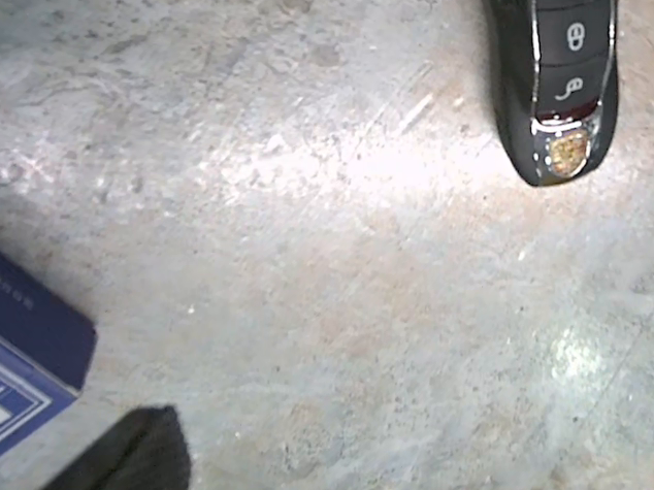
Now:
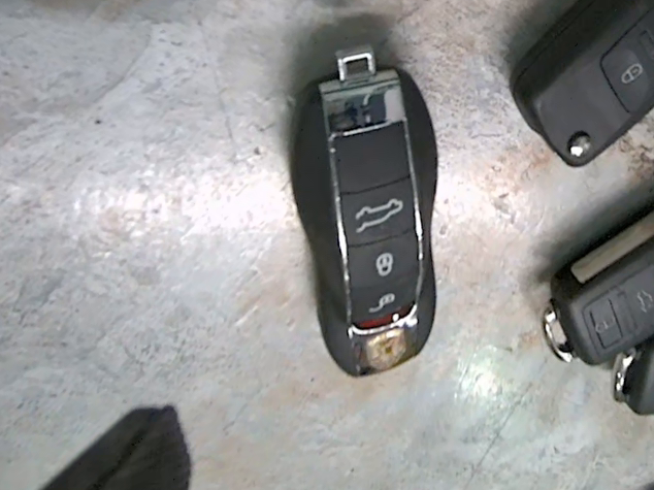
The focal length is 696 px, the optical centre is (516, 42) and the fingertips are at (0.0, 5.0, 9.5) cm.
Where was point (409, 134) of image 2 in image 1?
out of view
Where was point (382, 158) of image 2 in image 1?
out of view
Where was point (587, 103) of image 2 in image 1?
out of view
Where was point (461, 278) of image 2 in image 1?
[637, 95]
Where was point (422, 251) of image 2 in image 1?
[611, 35]
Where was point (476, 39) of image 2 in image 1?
out of view
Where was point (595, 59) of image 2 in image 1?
out of view
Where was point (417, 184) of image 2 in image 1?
out of view
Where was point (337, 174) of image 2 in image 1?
out of view
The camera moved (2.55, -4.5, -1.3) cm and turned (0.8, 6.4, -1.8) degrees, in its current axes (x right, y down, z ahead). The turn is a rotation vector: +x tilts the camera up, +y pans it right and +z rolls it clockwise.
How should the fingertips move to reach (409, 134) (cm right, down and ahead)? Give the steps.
Match in image 1: out of view, so can't triangulate
Estimated depth: about 15.0 cm
Right of the camera = (x - centre x) * depth / focal length = (409 - 516) * 15.0 / 696 = -2.3 cm
Down from the camera = (y - centre y) * depth / focal length = (134 - 42) * 15.0 / 696 = 2.0 cm
From the fingertips = (right, down, depth) - fingertips = (-2.3, 2.0, 15.0) - (0.0, 5.0, 9.5) = (-2.3, -3.0, 5.5) cm
Between the fingers? no
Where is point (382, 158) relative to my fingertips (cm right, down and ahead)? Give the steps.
Match in image 1: out of view, so can't triangulate
Estimated depth: about 14.7 cm
Right of the camera: about -2.8 cm
Down from the camera: about 2.3 cm
From the fingertips = (right, down, depth) - fingertips = (-2.8, 2.3, 14.7) - (0.0, 5.0, 9.5) = (-2.8, -2.7, 5.2) cm
Between the fingers? no
